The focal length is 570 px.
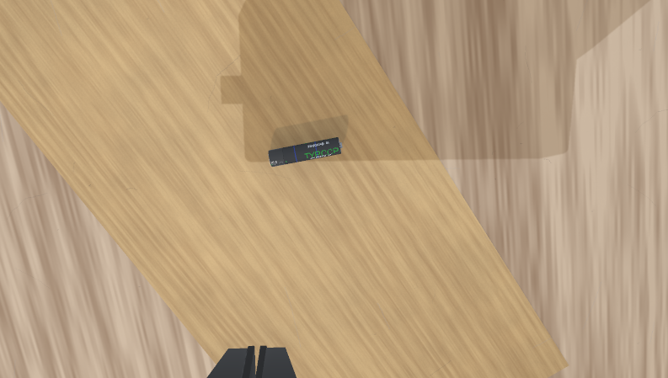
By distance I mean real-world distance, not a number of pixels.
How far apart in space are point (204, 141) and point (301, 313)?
13.2 cm

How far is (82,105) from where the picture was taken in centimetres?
34.4

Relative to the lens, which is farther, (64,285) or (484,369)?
(484,369)

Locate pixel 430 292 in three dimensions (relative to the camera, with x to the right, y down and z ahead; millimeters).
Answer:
(65, 70, 384)

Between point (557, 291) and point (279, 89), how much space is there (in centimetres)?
22.9

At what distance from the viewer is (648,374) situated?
0.41m

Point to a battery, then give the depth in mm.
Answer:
(305, 151), 346 mm

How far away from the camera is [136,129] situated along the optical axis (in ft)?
1.14

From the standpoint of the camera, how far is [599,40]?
346 millimetres

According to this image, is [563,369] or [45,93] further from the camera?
[563,369]

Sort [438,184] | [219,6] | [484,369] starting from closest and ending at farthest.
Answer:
1. [219,6]
2. [438,184]
3. [484,369]

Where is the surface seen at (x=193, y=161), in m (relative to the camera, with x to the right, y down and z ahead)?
(-0.088, -0.017, 0.355)

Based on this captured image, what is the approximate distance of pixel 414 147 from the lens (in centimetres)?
35.8

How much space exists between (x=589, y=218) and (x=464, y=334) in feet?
0.37

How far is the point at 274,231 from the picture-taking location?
1.210 feet

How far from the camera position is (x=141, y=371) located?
39.2 centimetres

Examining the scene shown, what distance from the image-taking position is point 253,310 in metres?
0.38

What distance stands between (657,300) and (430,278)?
157mm
